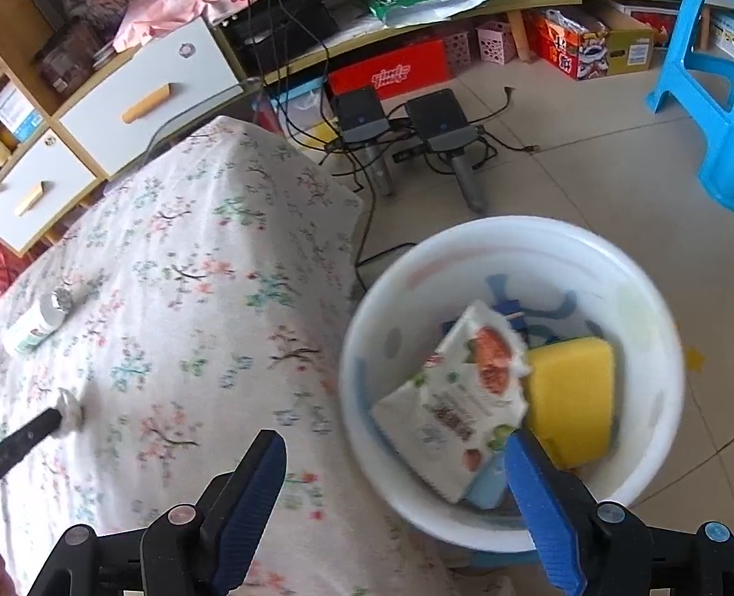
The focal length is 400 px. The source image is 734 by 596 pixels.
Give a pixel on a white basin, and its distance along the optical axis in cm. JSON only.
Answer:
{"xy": [638, 461], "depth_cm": 14.9}

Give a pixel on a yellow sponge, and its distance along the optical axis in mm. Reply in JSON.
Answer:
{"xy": [574, 390], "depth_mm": 221}

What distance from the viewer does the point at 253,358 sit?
0.726ft

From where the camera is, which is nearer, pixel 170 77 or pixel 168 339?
pixel 168 339

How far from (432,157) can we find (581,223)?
312mm

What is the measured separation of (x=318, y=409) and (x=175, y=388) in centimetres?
10.2

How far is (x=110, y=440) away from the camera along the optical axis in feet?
0.745

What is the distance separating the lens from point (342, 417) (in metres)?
0.205

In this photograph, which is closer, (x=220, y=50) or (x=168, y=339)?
(x=168, y=339)

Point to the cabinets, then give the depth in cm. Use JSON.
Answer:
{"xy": [138, 102], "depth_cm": 63.0}

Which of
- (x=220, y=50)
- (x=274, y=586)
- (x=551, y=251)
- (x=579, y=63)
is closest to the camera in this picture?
(x=274, y=586)

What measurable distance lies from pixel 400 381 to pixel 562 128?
69.6 centimetres

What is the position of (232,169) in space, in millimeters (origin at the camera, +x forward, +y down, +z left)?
(329, -116, 121)

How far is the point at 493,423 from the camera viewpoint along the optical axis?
0.221 m

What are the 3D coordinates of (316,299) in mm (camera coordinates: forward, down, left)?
(276, 1, 35)

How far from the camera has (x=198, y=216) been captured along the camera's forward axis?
12.12 inches

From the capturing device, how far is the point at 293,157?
17.23 inches

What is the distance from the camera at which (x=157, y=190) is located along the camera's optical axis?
35.8 centimetres

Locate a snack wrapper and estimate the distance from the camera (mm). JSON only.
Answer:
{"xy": [458, 397], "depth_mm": 227}

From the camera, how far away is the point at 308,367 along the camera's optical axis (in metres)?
0.215

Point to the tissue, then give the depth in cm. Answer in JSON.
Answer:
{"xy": [71, 411], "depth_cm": 24.2}

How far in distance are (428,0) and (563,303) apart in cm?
69.1
